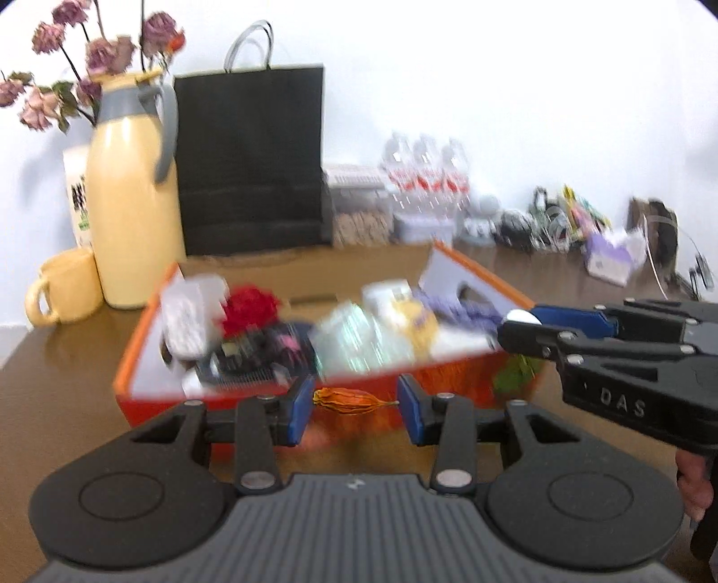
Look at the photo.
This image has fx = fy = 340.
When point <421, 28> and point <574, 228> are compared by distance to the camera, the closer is point <421, 28>.
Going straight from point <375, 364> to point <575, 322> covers 12.6 centimetres.
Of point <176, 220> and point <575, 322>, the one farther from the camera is point <176, 220>.
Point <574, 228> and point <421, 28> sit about 60.9 centimetres from each other.
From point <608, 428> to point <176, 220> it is 56.0 centimetres.
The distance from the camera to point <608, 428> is 22.6 centimetres.
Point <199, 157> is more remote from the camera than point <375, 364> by 26.0 centimetres.
